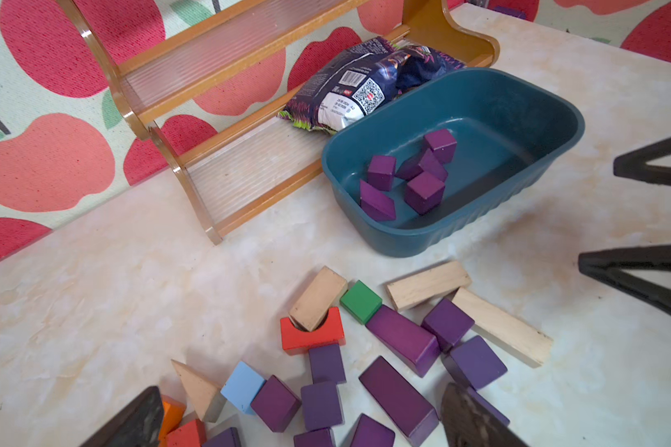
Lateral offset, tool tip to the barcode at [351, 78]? 6.9 cm right or so.
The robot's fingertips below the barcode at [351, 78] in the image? Yes.
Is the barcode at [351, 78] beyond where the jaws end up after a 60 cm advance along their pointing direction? no
